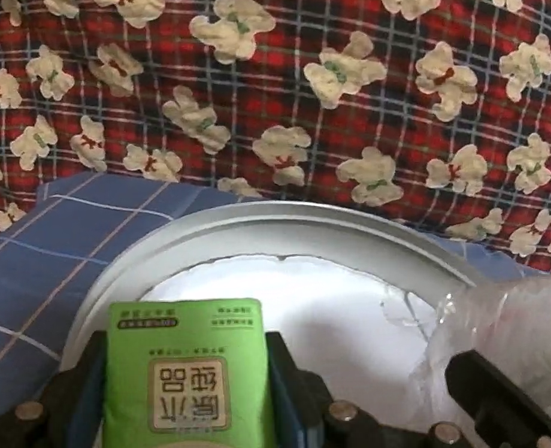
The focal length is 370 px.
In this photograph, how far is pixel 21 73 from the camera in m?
0.365

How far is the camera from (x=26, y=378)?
160mm

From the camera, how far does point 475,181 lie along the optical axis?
36.7 cm

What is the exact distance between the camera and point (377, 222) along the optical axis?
277 mm

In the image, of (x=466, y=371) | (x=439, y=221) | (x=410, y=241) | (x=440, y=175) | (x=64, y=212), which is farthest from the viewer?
(x=439, y=221)

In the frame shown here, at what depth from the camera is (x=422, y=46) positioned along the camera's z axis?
29.8 centimetres

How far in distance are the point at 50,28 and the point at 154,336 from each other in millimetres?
404

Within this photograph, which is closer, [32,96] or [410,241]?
[410,241]

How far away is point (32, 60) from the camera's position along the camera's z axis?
35.4cm

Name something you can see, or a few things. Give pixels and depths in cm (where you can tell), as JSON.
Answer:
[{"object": "clear bag", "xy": [514, 330]}, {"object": "green tissue pack", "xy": [191, 408], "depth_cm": 8.7}, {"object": "round white basin", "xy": [137, 258], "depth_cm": 19.6}]

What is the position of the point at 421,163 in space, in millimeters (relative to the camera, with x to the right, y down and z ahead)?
(157, -64, 364)

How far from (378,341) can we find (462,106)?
0.799 feet

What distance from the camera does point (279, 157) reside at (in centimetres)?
38.4

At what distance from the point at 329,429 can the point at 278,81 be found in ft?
1.028

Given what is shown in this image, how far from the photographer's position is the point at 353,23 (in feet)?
0.969

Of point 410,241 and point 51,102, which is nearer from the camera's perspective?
point 410,241

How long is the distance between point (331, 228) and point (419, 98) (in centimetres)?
16.6

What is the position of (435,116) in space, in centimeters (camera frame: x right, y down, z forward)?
(16.5, -10.7, 33.5)
